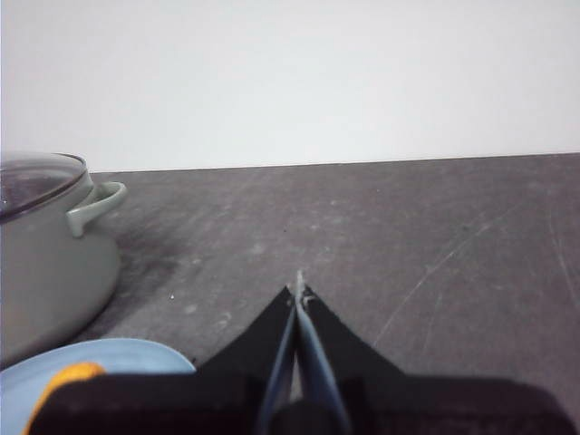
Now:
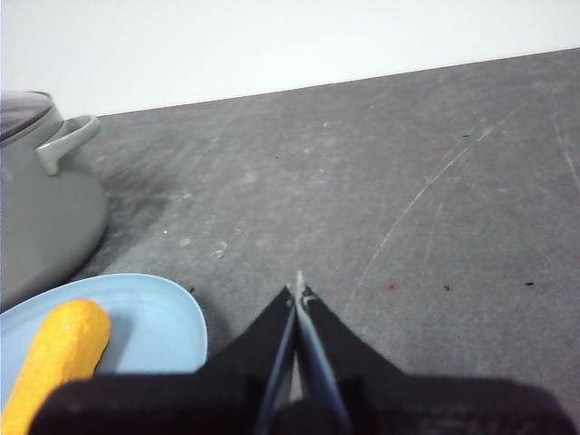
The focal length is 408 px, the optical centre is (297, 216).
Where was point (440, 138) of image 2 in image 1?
[441, 228]
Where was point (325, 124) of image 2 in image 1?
[333, 203]
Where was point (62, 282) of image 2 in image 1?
[67, 340]
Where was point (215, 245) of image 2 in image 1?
[219, 315]
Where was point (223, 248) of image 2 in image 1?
[227, 319]
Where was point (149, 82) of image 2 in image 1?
[170, 147]
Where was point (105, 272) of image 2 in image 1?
[110, 334]
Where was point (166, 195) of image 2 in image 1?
[175, 258]
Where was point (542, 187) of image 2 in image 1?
[536, 287]
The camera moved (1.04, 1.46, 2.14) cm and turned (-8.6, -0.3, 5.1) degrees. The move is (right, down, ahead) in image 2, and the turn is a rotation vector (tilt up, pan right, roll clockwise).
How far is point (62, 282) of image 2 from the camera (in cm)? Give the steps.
In image 1: (67, 340)
Lens distortion: small
Without the rotation = (67, 340) rotated by (8.6, 0.3, -5.1) degrees = (87, 294)
Parallax in x = 87 − 62 = 25 px
Pixels from centre = 87 − 297 = -210 px
Depth = (focal length × move right − pixels from centre × move ahead) ÷ parallax = (408 × 1.04 − (-210) × 2.14) ÷ 25 = (424.32 − (-449.4)) ÷ 25 = 873.72 ÷ 25 = 34.9 cm
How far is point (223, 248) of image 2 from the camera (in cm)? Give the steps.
In image 1: (227, 319)
Lens distortion: small
Without the rotation = (227, 319) rotated by (8.6, 0.3, -5.1) degrees = (238, 261)
Parallax in x = 238 − 223 = 15 px
Pixels from centre = 238 − 297 = -59 px
Depth = (focal length × move right − pixels from centre × move ahead) ÷ parallax = (408 × 1.04 − (-59) × 2.14) ÷ 15 = (424.32 − (-126.26)) ÷ 15 = 550.58 ÷ 15 = 36.7 cm
